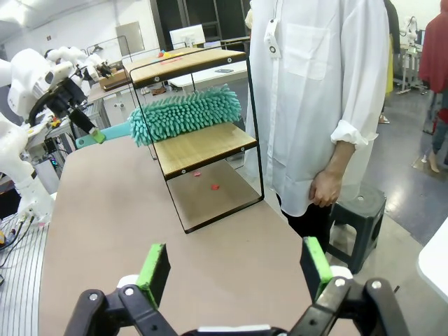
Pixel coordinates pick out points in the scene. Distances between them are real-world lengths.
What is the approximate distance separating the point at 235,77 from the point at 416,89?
3.485m

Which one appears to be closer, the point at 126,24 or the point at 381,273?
the point at 381,273

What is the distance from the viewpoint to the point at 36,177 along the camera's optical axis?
2.831 ft

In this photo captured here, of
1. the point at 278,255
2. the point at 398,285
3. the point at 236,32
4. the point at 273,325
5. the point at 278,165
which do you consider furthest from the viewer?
the point at 236,32

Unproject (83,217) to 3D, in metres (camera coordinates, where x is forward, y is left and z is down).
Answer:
(0.656, 0.413, 0.127)

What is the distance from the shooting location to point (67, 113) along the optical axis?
1.631ft

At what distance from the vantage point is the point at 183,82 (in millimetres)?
1851

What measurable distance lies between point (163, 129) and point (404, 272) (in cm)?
135.7

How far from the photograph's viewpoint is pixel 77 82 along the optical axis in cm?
51.5

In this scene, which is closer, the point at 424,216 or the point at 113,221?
the point at 113,221

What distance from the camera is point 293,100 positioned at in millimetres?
637

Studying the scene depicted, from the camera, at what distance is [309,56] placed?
54.9cm

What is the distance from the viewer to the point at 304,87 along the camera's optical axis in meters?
0.589

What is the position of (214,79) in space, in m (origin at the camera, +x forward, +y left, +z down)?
(1.829, 0.073, -0.720)

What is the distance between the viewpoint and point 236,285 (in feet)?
1.400

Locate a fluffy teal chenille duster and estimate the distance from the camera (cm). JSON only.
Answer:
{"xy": [185, 113], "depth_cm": 60.6}

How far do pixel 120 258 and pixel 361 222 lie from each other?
999mm

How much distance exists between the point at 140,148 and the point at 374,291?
3.216ft
